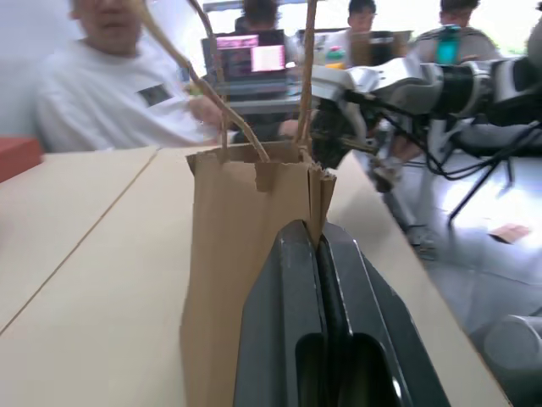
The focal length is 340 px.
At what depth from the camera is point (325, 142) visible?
34.9 centimetres

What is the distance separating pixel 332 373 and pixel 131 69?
101.1cm

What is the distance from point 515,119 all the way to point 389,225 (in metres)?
0.184

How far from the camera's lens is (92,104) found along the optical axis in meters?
0.852

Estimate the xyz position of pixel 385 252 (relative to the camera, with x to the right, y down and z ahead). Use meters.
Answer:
(0.132, 0.053, 0.381)

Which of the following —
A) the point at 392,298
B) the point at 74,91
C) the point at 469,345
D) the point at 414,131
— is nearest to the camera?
the point at 392,298

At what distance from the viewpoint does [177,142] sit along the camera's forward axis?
0.929m

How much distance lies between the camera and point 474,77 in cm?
37.2

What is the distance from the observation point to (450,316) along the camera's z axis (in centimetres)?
30.0

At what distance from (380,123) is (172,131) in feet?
2.239

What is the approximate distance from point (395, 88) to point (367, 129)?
4.9 cm

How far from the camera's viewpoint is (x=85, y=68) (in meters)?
0.858

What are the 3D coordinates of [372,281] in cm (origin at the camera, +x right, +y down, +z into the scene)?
(2.1, 1.5, 6.8)

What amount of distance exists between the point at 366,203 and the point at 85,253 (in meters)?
0.374

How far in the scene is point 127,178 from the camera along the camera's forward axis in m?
0.617

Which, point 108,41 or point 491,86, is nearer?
point 491,86

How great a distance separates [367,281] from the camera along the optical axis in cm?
6.7

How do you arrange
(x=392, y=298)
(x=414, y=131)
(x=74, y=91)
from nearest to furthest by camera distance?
(x=392, y=298), (x=414, y=131), (x=74, y=91)

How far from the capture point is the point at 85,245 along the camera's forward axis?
1.378ft

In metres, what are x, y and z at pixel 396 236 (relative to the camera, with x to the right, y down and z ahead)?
(0.155, 0.037, 0.410)

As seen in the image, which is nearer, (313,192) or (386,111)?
(313,192)

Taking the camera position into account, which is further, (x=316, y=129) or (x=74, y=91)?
(x=74, y=91)

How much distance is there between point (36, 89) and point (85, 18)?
250 millimetres
